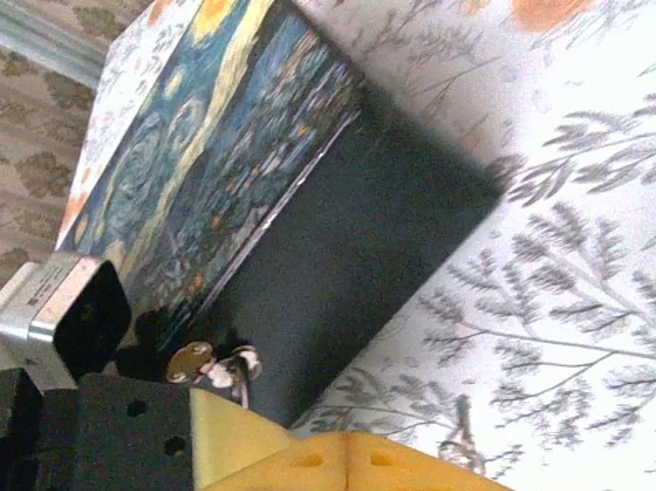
measured depth of the surface at (155, 99) = 30.2 centimetres
the surface at (490, 399) ↔ the surface at (258, 6) distance = 19.1 centimetres
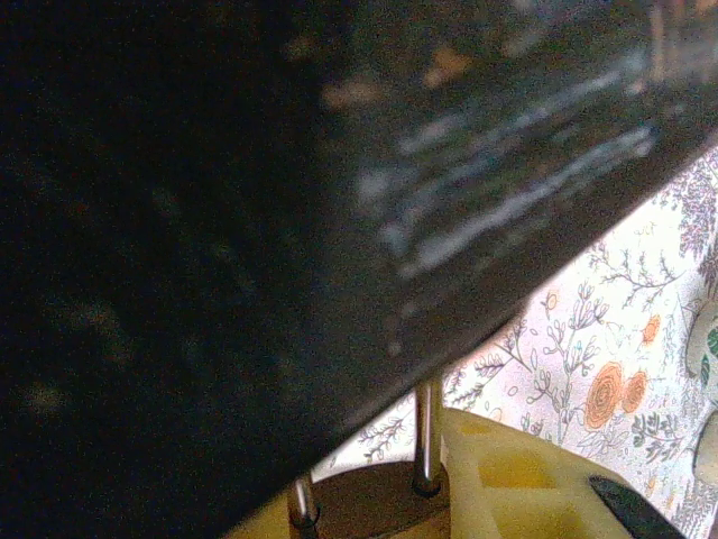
measured depth of the surface at (654, 313) = 25.7 centimetres
the surface at (460, 491) ↔ the surface at (583, 370) distance = 18.5 centimetres
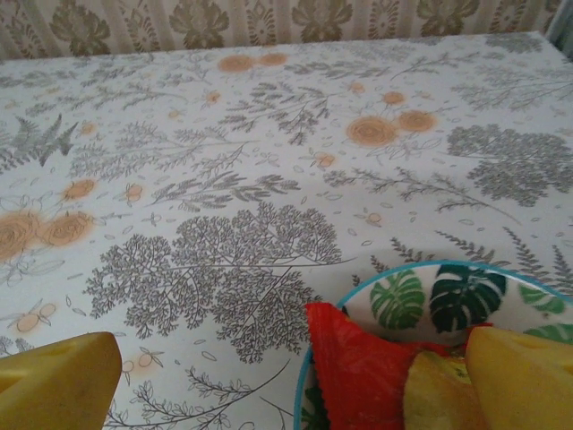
measured depth of the surface at (171, 46) = 42.4 centimetres
the surface at (288, 162) ↔ the surface at (308, 388) distance = 18.6 centimetres
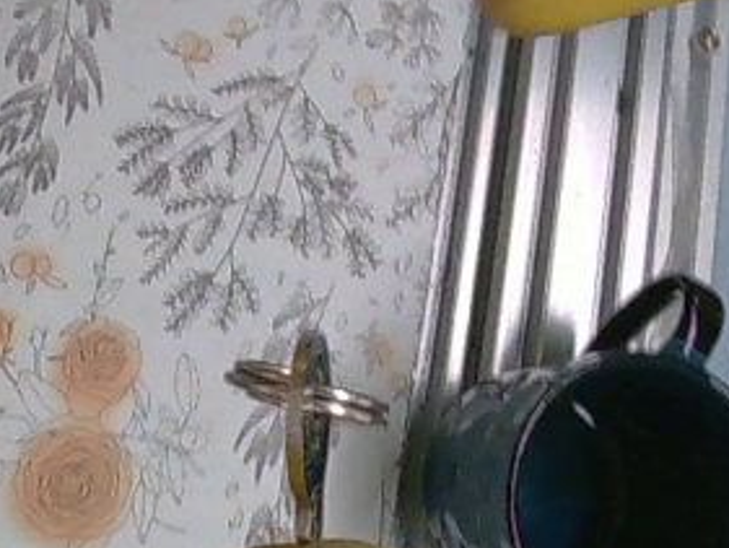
measured depth of the surface at (97, 435) = 34.1 centimetres
the surface at (361, 453) ↔ the surface at (133, 533) distance = 8.4 centimetres
